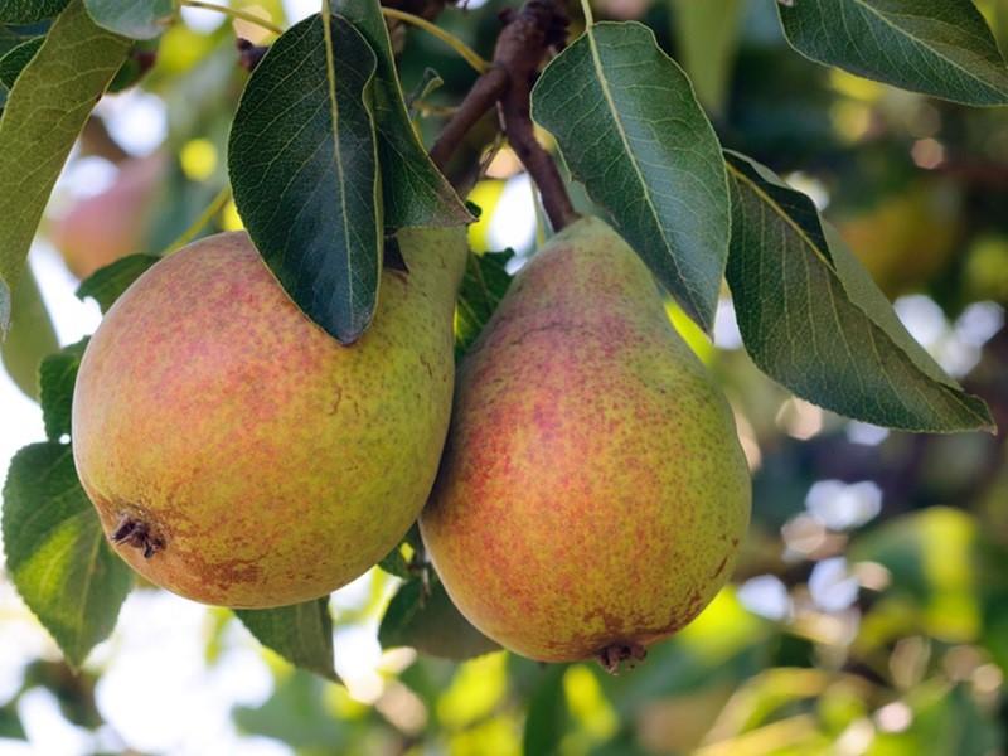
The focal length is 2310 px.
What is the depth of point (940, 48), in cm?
50.2
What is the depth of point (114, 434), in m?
0.46
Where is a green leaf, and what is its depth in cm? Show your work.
Position in the image: (314, 173)
Edge pixels: (301, 22), (332, 334)
Size in pixels = sqrt((332 - 301)^2 + (334 - 22)^2) = 314 px
Physical size: about 6.5 cm
Depth = focal length * physical size / size in pixels = 2310 * 6.5 / 314 = 47.8 cm
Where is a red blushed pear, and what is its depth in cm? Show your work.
Position in the image: (587, 464)
Edge pixels: (584, 657), (591, 218)
Size in pixels = sqrt((591 - 584)^2 + (657 - 218)^2) = 439 px
Physical size: about 9.4 cm
Depth = focal length * physical size / size in pixels = 2310 * 9.4 / 439 = 49.5 cm
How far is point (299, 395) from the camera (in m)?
0.46
